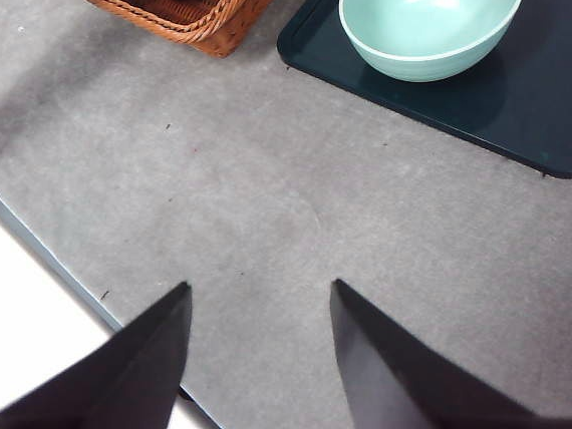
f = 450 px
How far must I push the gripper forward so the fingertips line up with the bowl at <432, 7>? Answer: 29.2 centimetres
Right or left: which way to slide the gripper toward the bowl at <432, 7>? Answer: right
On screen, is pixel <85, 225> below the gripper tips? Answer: no
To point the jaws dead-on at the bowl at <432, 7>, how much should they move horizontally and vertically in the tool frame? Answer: right 14.0 centimetres, up 7.5 centimetres
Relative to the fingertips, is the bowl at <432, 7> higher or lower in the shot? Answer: higher
